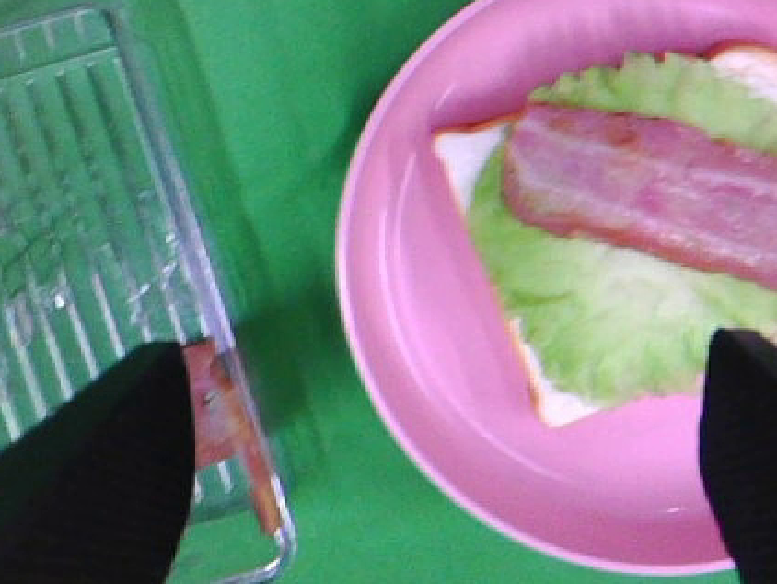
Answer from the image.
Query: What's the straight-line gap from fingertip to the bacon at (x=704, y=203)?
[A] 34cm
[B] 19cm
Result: [B]
